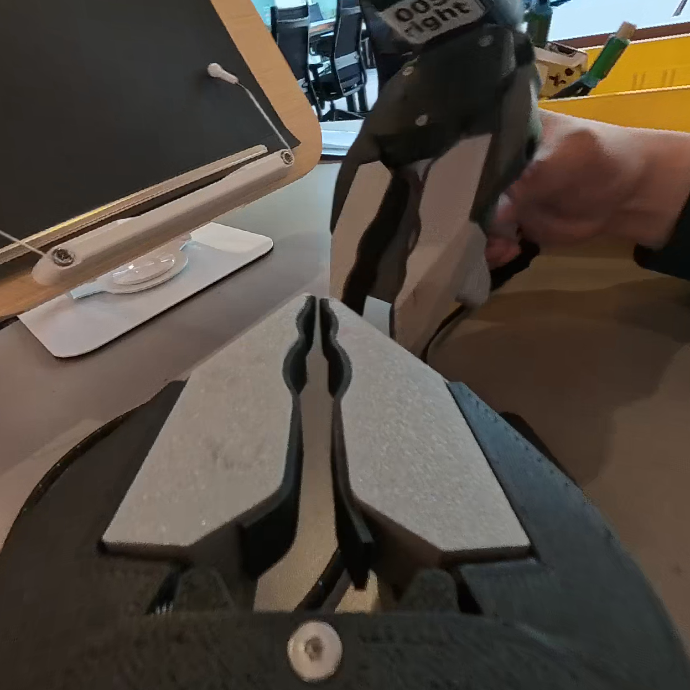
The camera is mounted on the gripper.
If I'm looking through this camera, how far away is the surface at (641, 480)?
1. 3.7 inches 2. 7.7 inches 3. 16.2 inches
-> 2. 7.7 inches
If I'm looking through this camera, how far away is the surface at (372, 37)?
1. 141.8 inches 2. 43.2 inches 3. 78.2 inches 4. 23.8 inches
-> 3. 78.2 inches
If I'm looking through this camera, how far away is the surface at (490, 203)?
1. 4.2 inches 2. 6.8 inches 3. 1.7 inches 4. 2.6 inches
-> 2. 6.8 inches
If I'm looking through this camera, how far away is the surface at (409, 218)?
1. 8.9 inches 2. 15.6 inches
-> 1. 8.9 inches
